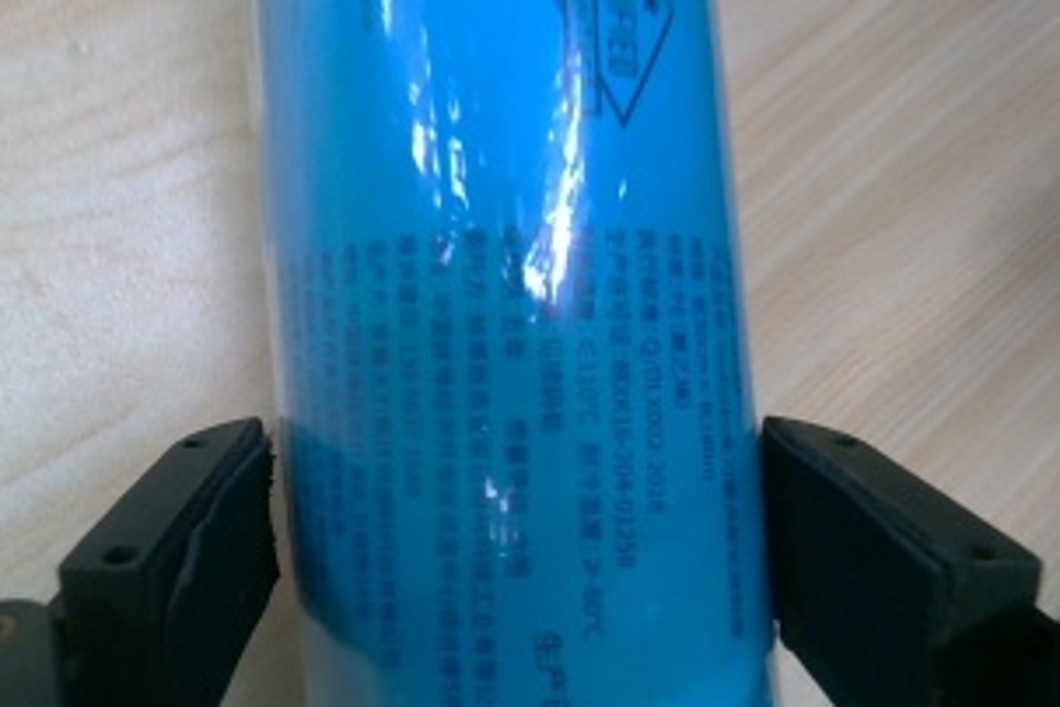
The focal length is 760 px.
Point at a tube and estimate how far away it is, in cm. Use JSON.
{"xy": [519, 351], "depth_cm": 6.5}
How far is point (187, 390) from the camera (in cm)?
11.4
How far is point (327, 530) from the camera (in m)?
0.073
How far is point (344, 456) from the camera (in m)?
0.071
